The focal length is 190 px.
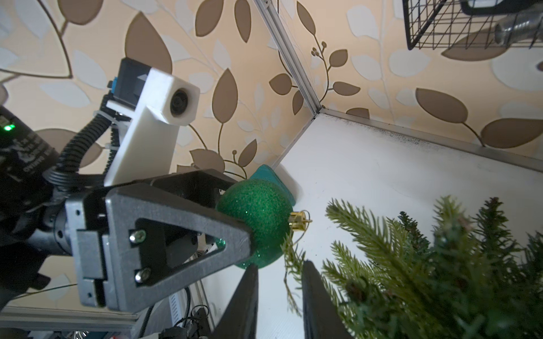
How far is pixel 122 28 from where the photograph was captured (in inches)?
16.71

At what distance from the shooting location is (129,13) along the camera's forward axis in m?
0.423

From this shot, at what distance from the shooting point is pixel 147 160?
143 mm

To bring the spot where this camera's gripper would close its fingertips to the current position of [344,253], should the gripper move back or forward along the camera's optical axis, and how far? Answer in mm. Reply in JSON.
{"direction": "forward", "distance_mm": 45}

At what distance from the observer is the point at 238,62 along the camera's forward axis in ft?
1.918

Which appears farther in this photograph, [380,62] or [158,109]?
[380,62]

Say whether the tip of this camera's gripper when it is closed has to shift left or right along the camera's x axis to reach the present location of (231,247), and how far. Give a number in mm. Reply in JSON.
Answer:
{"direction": "left", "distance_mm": 24}

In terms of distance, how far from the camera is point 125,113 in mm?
136

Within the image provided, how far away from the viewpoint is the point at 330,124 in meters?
0.684

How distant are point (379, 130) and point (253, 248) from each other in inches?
22.67

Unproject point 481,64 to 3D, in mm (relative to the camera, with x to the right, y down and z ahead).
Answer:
(336, -156, 309)

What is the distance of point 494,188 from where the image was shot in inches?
14.21

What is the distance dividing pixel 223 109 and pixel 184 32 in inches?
8.14

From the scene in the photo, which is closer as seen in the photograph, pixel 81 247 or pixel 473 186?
pixel 81 247

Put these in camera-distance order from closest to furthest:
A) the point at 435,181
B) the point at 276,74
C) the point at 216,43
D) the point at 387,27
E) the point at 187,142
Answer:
1. the point at 387,27
2. the point at 435,181
3. the point at 216,43
4. the point at 187,142
5. the point at 276,74

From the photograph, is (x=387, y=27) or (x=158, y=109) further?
(x=387, y=27)

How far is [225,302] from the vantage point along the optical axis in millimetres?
547

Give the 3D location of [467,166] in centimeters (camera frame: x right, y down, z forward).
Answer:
(40.6, 0.1, 40.2)

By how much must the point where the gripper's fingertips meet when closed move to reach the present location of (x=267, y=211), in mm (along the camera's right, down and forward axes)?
(-6, -26, 19)

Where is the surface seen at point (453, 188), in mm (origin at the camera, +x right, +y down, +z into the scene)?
(370, 43, 395)

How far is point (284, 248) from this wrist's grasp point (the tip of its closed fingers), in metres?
0.018

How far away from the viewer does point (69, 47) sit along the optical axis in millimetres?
394

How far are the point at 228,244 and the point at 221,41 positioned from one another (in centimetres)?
58.8

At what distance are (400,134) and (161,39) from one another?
0.661 m

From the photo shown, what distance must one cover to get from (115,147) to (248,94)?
1.762 ft

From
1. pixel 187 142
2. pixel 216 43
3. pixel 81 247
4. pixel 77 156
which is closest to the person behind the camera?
pixel 81 247

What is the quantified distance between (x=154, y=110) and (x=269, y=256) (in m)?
0.118
